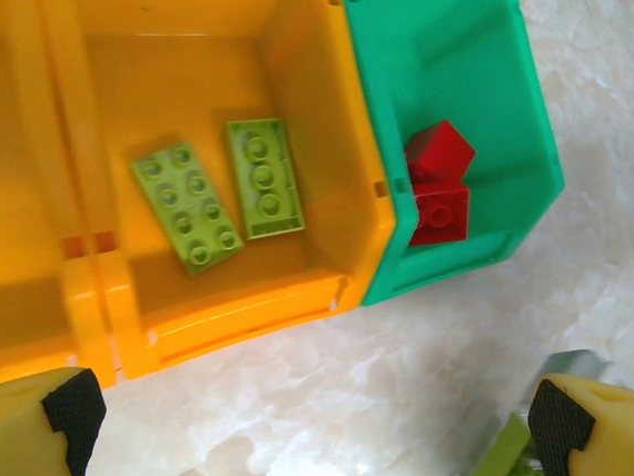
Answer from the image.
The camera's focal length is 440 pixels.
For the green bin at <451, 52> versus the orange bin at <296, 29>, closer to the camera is the orange bin.
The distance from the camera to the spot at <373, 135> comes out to 19.9 cm.
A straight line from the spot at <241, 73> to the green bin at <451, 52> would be 14.1 cm long.
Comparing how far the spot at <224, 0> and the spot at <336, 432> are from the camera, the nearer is the spot at <224, 0>.
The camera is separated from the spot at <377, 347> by 27.7 cm.
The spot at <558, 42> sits 39.1 cm from the camera.
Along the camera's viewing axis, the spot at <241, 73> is 25.2 cm out.
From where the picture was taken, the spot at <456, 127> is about 29.7 cm away.
